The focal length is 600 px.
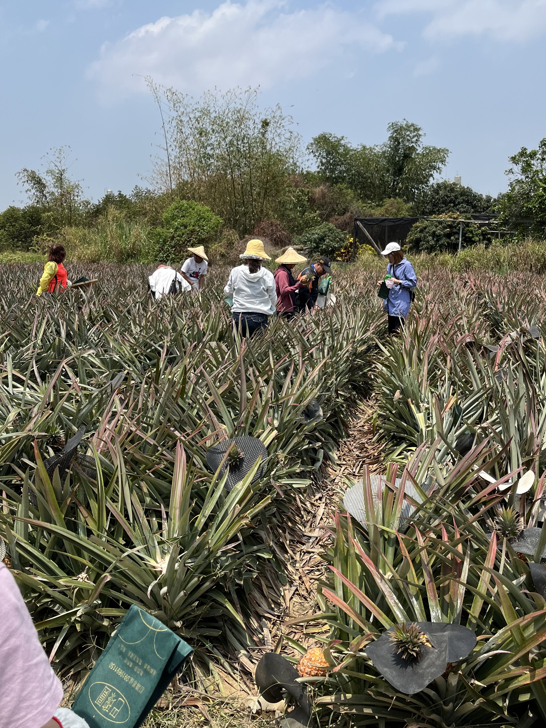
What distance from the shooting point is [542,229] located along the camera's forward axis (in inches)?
778

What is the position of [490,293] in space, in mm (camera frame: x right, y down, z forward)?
(3002, -960, 8306)

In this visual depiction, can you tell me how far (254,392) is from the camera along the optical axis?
3.70 m

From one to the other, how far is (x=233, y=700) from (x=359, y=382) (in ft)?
13.4

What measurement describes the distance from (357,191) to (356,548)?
65.0 metres

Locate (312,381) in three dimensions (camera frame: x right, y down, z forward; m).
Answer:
(0.28, 0.13, 4.31)

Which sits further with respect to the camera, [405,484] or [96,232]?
[96,232]

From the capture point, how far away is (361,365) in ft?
20.7

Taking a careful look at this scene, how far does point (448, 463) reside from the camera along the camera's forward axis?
3.14m

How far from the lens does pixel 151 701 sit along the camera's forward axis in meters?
1.08

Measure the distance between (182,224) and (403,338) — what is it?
1490 cm

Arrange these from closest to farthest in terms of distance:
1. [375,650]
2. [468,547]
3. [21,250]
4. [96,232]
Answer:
[375,650], [468,547], [96,232], [21,250]

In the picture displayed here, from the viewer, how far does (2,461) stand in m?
3.09

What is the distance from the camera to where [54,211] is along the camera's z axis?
99.8 feet

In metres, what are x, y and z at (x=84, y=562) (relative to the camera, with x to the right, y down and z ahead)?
(-0.76, 0.80, 2.39)

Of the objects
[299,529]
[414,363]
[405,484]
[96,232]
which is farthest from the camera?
[96,232]

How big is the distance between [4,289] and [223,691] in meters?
7.02

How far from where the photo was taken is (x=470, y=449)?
307 centimetres

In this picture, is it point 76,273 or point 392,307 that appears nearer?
point 392,307

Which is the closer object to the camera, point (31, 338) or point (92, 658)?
point (92, 658)

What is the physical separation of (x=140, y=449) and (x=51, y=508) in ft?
2.40

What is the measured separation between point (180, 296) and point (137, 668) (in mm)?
6276

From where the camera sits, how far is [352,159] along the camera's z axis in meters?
64.2
